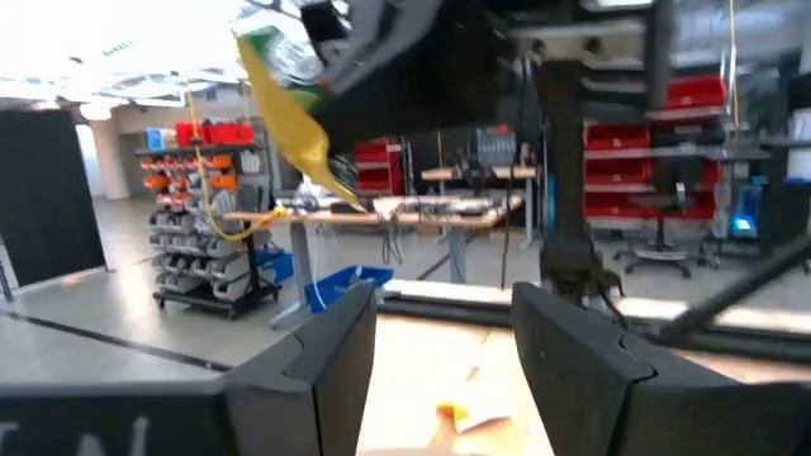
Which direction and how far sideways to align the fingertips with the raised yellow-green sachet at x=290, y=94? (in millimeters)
48 millimeters to the left
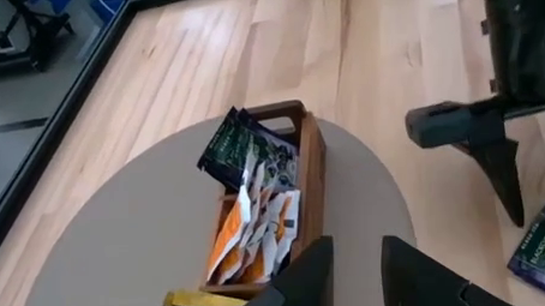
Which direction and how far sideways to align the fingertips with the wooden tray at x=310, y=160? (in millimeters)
22 millimeters to the left
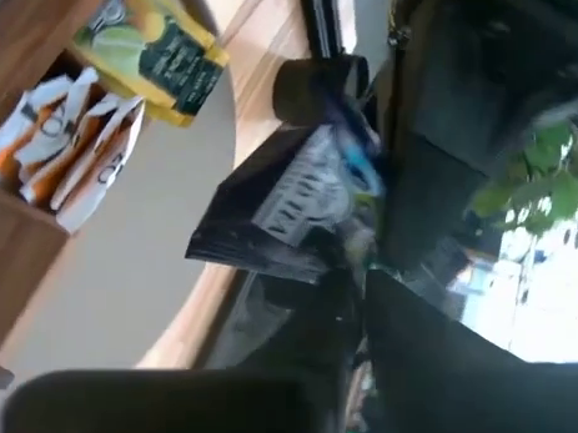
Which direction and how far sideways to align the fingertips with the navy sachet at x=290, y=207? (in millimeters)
19 millimeters to the left
